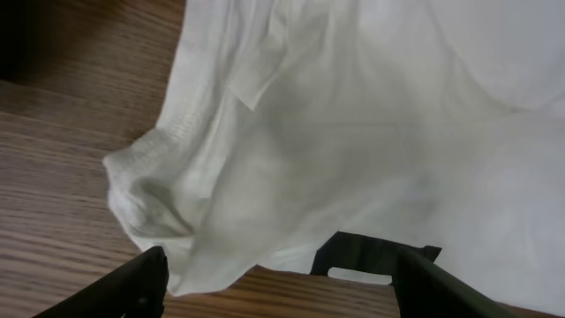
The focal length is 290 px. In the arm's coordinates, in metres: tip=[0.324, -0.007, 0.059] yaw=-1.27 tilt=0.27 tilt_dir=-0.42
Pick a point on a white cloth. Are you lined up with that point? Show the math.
White cloth: pixel (362, 117)
Where the gripper would land: (258, 185)
Error right in the picture ≈ 0.061 m
Error up in the picture ≈ 0.039 m
Picture right, in the arm's axes = (cos(yaw), sin(yaw)) = (cos(-1.27), sin(-1.27)) = (0.296, -0.955)
Picture up, in the arm's axes = (-sin(yaw), cos(yaw)) = (0.955, 0.296)
Move = error right * picture right + error up * picture up = 0.061 * (0.296, -0.955) + 0.039 * (0.955, 0.296) = (0.055, -0.047) m
New position = tip + move = (0.324, -0.007) + (0.055, -0.047) = (0.379, -0.054) m
Distance to move = sqrt(0.055^2 + (-0.047)^2) = 0.072 m
Lined up (within 0.02 m)? 0.072 >= 0.02, so no
